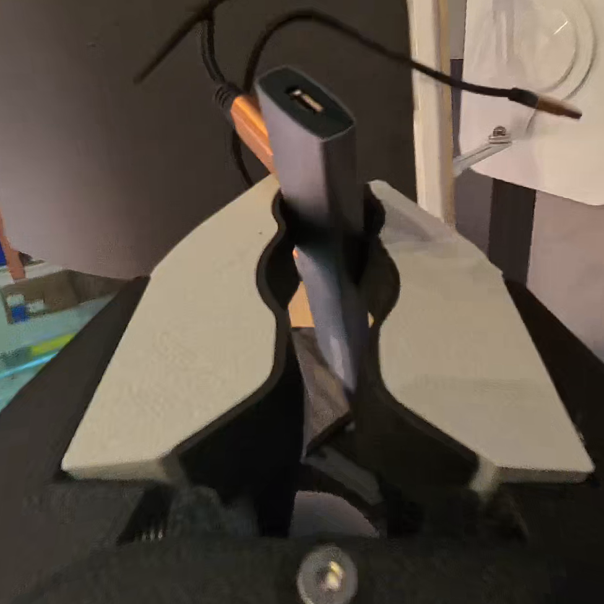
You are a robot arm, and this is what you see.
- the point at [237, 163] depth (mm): 318
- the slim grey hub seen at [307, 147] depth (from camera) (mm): 86
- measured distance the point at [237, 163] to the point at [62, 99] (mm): 144
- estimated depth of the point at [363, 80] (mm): 271
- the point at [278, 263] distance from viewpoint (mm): 100
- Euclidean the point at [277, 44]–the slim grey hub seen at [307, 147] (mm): 229
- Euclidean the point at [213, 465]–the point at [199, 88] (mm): 287
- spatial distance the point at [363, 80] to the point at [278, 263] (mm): 214
